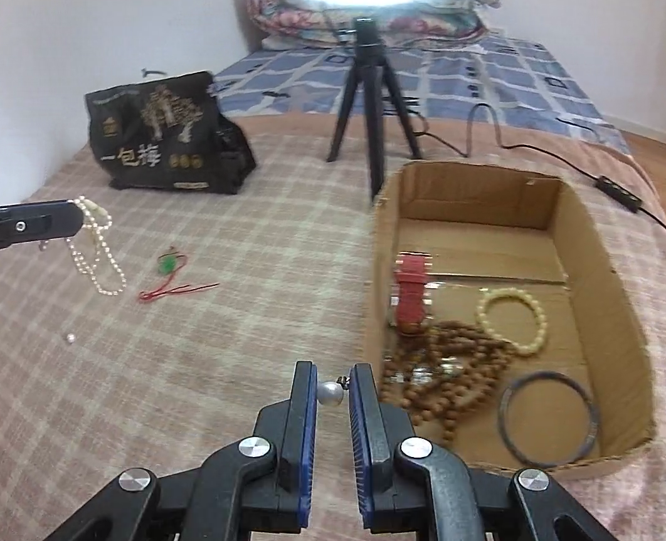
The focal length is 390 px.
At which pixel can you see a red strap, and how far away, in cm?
(411, 296), 24.0 cm

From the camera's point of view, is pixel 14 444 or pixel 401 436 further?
pixel 14 444

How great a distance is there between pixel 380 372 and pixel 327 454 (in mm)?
62

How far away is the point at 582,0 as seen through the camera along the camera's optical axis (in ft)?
3.30

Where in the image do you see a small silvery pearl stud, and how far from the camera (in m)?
[330,393], 0.118 m

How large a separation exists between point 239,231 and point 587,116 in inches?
28.08

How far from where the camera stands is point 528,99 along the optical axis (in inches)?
26.61

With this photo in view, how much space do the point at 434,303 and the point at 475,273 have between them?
0.161ft

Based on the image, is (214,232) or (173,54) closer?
(214,232)

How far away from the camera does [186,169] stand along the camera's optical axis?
16.90 inches

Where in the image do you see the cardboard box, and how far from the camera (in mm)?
(592, 296), 246 mm

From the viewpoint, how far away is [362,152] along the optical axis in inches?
19.20

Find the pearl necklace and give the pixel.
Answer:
[98, 255]

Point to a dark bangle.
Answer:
(549, 418)

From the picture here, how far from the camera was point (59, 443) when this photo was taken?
225 millimetres

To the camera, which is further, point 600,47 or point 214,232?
point 600,47

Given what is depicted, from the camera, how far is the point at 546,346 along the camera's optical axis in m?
0.25

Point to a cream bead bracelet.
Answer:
(511, 321)

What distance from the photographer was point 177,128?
1.352ft

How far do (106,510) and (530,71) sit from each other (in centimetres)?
115.0

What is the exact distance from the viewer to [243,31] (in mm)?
1068

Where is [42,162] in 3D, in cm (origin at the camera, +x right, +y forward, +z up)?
(-53.0, 53.7, 19.9)

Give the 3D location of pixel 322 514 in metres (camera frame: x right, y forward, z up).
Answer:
(-0.006, 0.192, -0.142)
